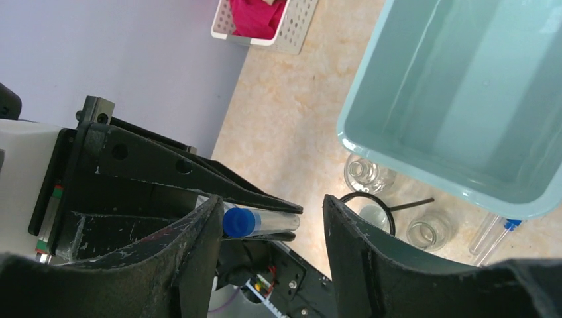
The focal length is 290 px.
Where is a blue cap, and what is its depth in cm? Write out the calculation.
Location: (238, 220)
Endpoints: (239, 208), (239, 237)
Size in the image = 237 - 208 = 29 px
Actual size ≈ 1.5 cm
Depth = focal length * actual size / size in the image = 290 * 1.5 / 29 = 15.0 cm
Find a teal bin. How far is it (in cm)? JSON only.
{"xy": [451, 114], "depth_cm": 39.8}
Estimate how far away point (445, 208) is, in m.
0.395
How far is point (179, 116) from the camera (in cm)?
68.2
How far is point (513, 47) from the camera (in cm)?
36.2
